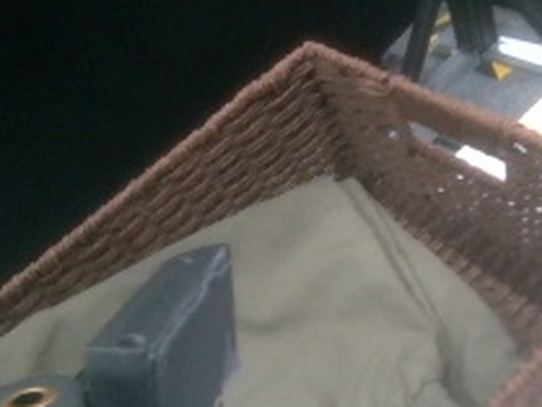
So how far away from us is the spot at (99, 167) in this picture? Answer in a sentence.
The distance from the camera to the spot at (99, 167) is 113.9 cm.
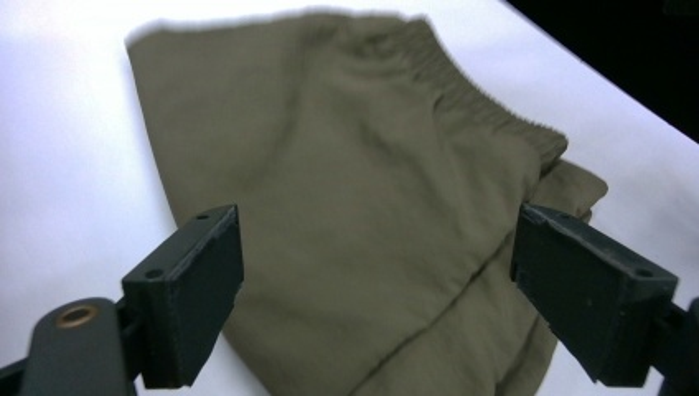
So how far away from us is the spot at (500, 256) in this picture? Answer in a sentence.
The distance from the camera to the spot at (500, 256) is 22.6 cm.
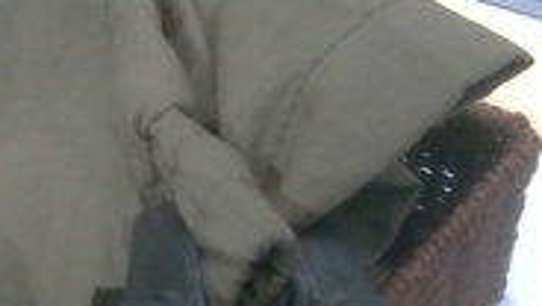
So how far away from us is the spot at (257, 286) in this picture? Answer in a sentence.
The distance from the camera to the spot at (257, 286) is 8.6 cm.
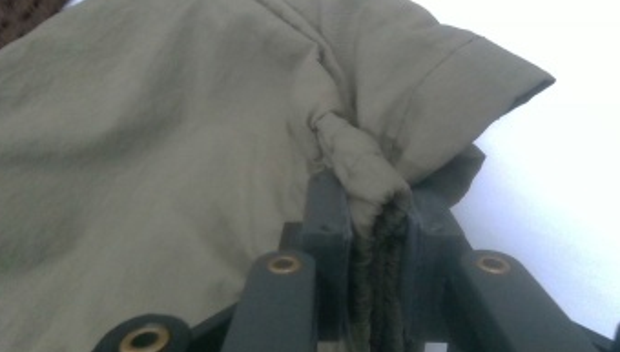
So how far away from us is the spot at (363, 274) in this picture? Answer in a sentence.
The distance from the camera to the spot at (363, 274) is 8.6 cm.
